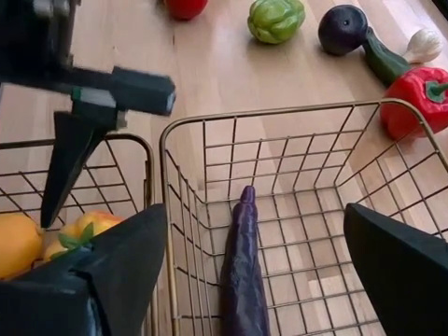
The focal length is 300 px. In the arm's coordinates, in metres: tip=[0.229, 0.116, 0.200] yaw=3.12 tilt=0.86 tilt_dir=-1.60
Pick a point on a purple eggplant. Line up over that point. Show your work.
Purple eggplant: at (242, 257)
Going straight down, the gripper lands at: (242, 284)
Error right in the image ~ -0.001 m
Error up in the image ~ 0.024 m
Image right, in the arm's axes = (cos(yaw), sin(yaw)) = (cos(3.12), sin(3.12)) = (-1.000, 0.022)
Image up, in the arm's axes = (-sin(yaw), cos(yaw)) = (-0.022, -1.000)
Move = error right * image right + error up * image up = -0.001 * (-1.000, 0.022) + 0.024 * (-0.022, -1.000) = (0.000, -0.024) m
Target = tip + move = (0.229, 0.116) + (0.000, -0.024) = (0.229, 0.092) m
Length of the move = sqrt(0.000**2 + (-0.024)**2) = 0.024 m
Lined up before the move (within 0.02 m)? 0.024 >= 0.02, so no
